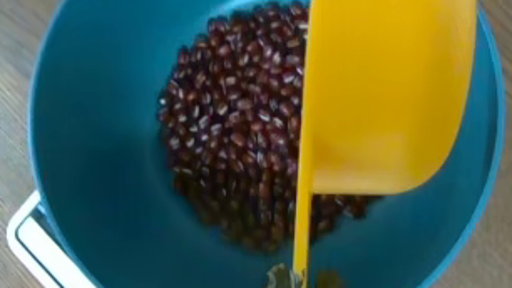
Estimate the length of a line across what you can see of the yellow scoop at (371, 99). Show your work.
Real size ≈ 2.8 cm
Endpoints: (304, 94), (462, 108)
Apparent size = √((462 − 304)² + (108 − 94)²) = 159 px
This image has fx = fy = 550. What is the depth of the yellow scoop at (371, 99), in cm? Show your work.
Distance = focal length × real size / apparent size = 550 × 2.8 / 159 = 9.7 cm
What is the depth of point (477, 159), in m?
0.190
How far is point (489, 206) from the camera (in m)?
0.278
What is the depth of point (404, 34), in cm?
9.1
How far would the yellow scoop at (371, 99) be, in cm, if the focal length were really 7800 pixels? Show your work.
Distance = focal length × real size / apparent size = 7800 × 2.8 / 159 = 137.4 cm
